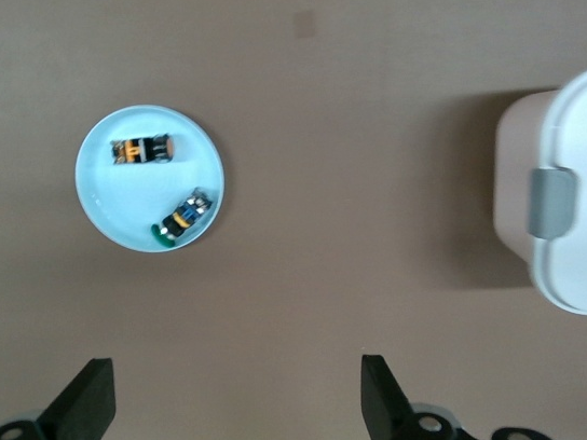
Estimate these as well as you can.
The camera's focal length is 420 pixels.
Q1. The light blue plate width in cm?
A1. About 18.6 centimeters.

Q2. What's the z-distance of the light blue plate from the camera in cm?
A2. About 54.1 centimeters.

